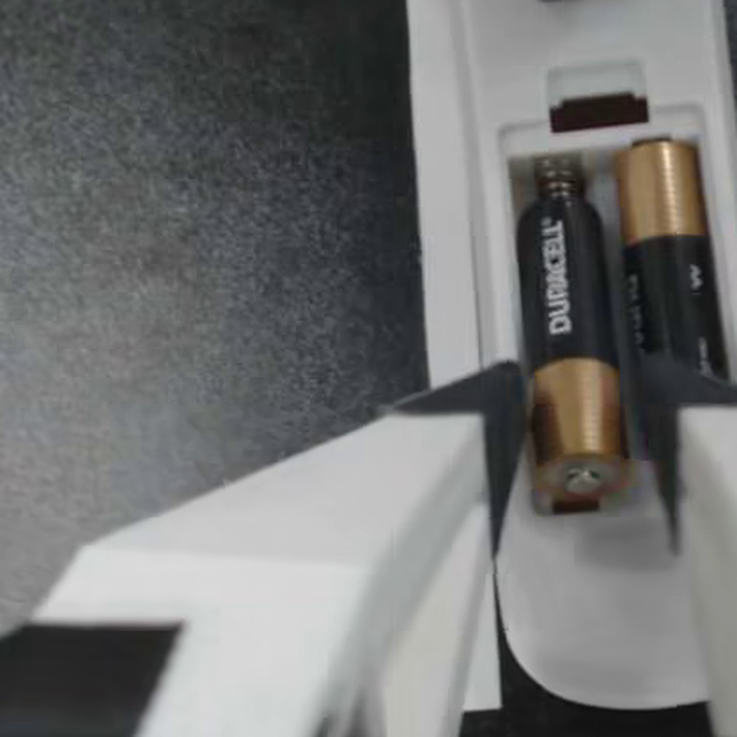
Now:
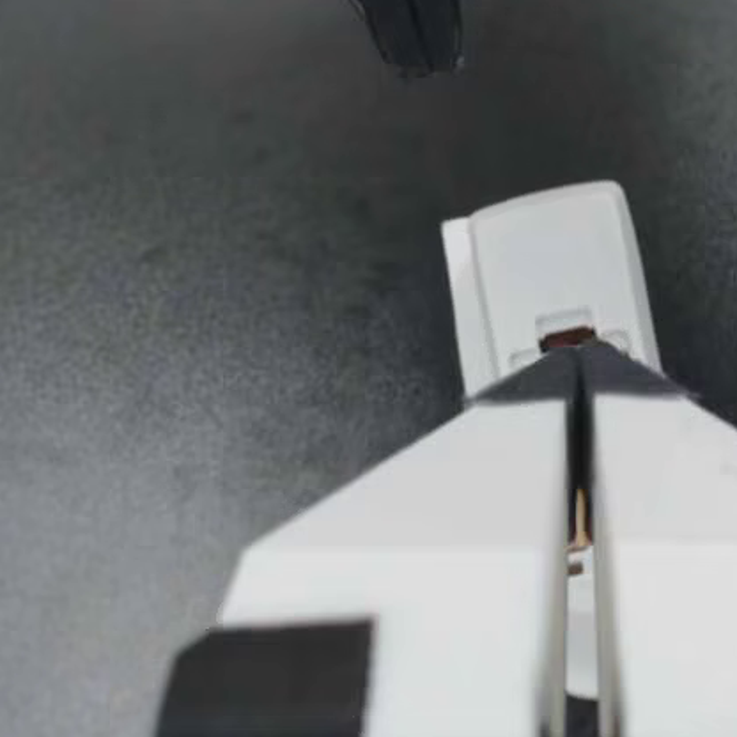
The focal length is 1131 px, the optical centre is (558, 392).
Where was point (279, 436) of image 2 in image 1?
[110, 220]
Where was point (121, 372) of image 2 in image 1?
out of view
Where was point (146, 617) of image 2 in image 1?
out of view
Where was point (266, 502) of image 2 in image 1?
[81, 324]
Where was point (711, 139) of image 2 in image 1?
out of view
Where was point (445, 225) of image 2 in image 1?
out of view
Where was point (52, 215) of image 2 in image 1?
out of view
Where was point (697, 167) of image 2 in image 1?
out of view
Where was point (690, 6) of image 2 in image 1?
out of view
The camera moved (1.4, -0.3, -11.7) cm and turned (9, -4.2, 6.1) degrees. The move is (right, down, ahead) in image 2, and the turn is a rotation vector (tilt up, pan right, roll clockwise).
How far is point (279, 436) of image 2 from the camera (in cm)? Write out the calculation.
In image 1: (110, 220)
Lens distortion: small
With the camera's turn undone = (110, 220) rotated by (-9, 4.2, -6.1) degrees = (201, 443)
Parallax in x = 201 − 279 = -78 px
Pixels from centre = 201 − 558 = -357 px
Depth = (focal length × move right − pixels from centre × move ahead) ÷ parallax = (1131 × 1.4 − (-357) × (-11.7)) ÷ (-78) = (1583.4 − 4176.9) ÷ (-78) = -2593.5 ÷ (-78) = 33.2 cm
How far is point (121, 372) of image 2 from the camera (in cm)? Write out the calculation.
In image 1: out of view, so can't triangulate
Depth ≈ 34.5 cm
